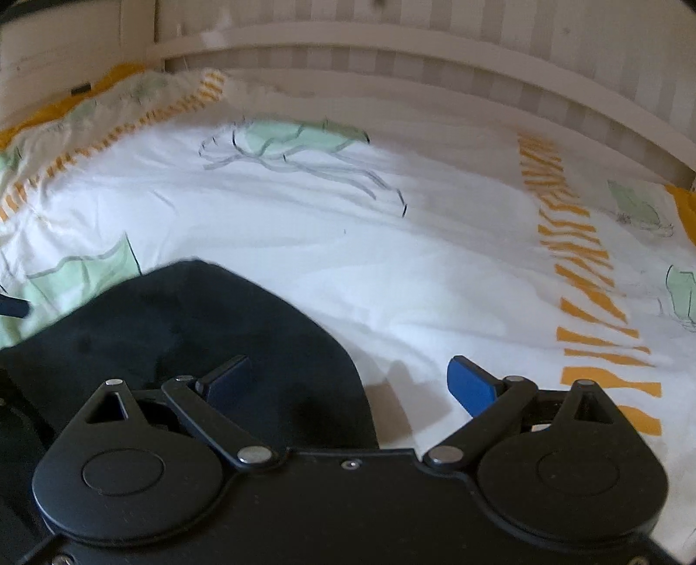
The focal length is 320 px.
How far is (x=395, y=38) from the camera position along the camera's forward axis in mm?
578

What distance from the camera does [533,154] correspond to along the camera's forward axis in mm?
490

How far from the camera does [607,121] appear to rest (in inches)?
19.86

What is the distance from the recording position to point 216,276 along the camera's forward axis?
208mm

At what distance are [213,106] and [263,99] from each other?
140 millimetres

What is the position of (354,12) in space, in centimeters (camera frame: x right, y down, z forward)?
(0.4, -67.4, 58.8)

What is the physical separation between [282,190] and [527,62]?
62.3 cm

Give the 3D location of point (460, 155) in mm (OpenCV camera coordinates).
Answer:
(167, -202, 456)

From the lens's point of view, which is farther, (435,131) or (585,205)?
(435,131)

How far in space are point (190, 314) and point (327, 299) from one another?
0.094 meters

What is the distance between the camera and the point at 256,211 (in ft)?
0.875

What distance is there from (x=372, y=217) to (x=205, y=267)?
14.0 centimetres

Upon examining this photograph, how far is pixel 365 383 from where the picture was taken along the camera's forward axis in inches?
7.13

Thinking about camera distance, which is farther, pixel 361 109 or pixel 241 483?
pixel 361 109

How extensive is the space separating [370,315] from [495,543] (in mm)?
187

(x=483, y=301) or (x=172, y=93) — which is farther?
(x=172, y=93)

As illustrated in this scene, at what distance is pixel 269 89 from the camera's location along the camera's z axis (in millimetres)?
684

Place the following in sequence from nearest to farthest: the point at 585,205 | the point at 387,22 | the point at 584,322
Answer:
the point at 584,322 → the point at 585,205 → the point at 387,22

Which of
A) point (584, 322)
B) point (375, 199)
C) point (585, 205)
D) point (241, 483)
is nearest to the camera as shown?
point (241, 483)

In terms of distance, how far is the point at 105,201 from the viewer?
0.947 feet

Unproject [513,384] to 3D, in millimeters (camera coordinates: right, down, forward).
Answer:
(48, 29, 85)

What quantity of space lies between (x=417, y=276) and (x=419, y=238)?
0.107 feet

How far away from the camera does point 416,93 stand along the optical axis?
2.035 feet
